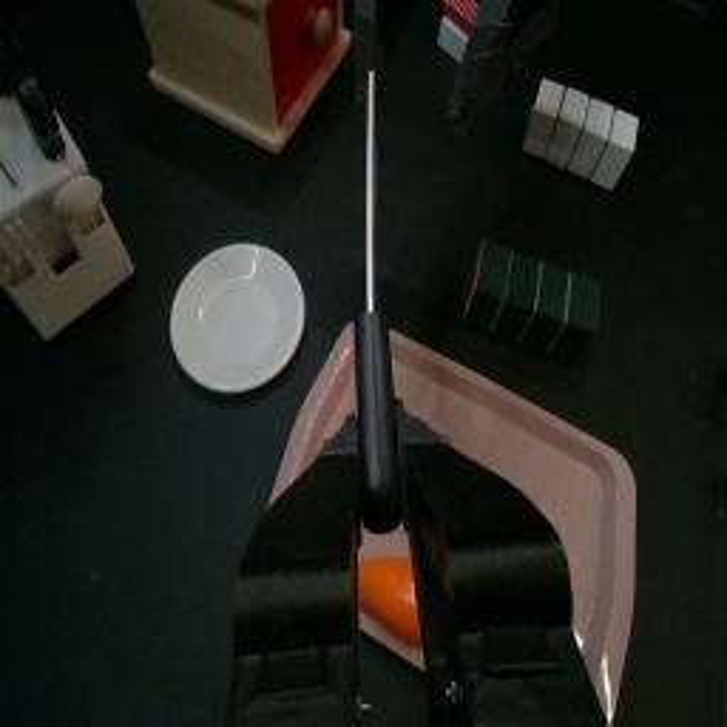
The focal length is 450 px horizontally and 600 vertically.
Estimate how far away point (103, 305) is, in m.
0.328
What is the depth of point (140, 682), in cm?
24.2
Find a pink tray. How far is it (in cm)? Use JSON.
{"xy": [580, 484], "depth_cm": 29.1}
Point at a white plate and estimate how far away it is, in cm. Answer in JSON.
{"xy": [239, 316], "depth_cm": 32.4}
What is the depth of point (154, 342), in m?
0.318
